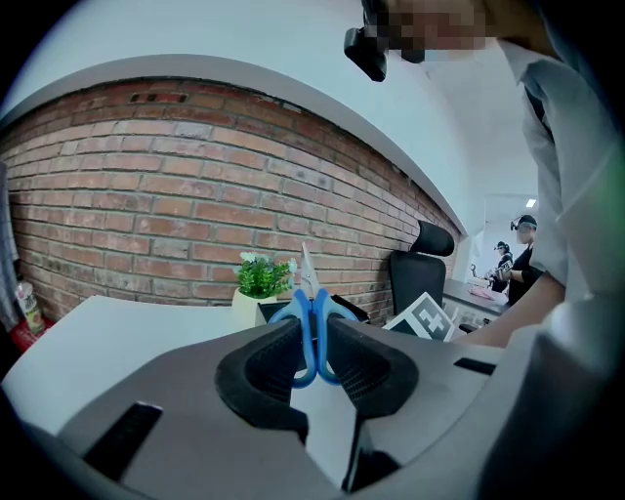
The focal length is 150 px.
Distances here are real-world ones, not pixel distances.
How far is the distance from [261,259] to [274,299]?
11.8 centimetres

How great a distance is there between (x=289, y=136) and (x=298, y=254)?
0.420m

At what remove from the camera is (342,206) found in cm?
58.2

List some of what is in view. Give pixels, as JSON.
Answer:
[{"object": "blue handles", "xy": [312, 327]}]

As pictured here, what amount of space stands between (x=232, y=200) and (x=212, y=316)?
0.341 metres

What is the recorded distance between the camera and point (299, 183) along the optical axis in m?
0.483

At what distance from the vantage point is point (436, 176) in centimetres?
70.2

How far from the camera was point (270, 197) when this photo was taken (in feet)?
1.460

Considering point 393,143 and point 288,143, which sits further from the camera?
point 393,143

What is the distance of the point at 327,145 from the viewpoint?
507mm

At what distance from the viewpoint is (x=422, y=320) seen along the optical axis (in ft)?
0.461

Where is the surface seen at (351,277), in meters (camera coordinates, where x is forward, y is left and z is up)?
(0.663, -0.177, -0.137)

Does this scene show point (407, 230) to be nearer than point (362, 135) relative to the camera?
No

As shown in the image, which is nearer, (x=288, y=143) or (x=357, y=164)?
(x=288, y=143)

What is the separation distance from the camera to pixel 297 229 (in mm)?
505

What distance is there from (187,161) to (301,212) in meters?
0.395

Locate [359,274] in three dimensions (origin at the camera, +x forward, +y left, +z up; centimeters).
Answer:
(68.9, -22.7, -12.9)

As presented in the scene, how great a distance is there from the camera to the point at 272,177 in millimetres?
439
